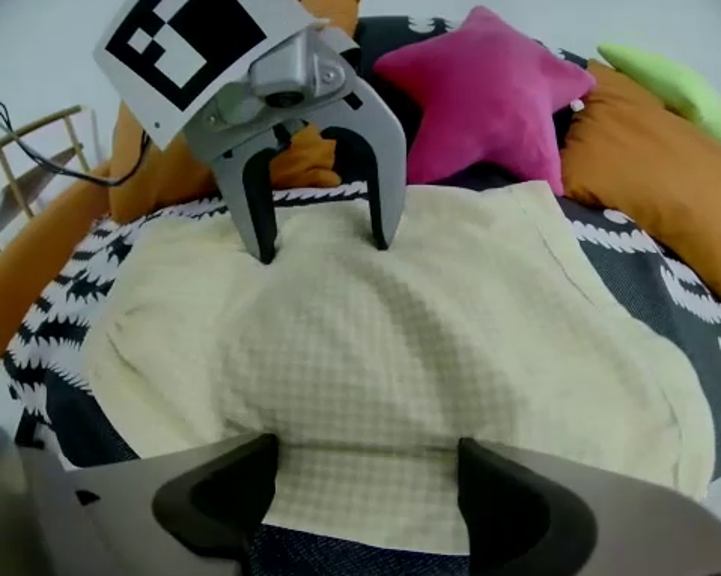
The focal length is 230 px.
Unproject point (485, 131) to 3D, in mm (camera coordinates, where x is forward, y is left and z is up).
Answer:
(253, -160, 211)

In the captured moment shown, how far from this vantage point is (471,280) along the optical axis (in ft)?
0.42

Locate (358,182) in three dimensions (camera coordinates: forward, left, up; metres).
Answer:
(0.292, 0.002, 0.139)

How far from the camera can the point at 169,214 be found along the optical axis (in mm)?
280

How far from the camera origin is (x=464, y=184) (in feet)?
0.97

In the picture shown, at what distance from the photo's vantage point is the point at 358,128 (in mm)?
120

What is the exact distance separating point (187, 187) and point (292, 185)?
0.566ft

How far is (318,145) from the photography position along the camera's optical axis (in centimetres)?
27.3

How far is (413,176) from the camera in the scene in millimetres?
323

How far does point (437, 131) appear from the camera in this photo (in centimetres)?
28.1

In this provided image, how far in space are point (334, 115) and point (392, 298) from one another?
110 millimetres

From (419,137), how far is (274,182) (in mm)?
213

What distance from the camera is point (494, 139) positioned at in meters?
0.26

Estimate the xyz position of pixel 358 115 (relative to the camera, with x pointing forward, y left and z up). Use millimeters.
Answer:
(116, 1, 98)

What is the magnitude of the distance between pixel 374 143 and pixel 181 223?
10.72 inches

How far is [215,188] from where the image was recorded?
0.30m
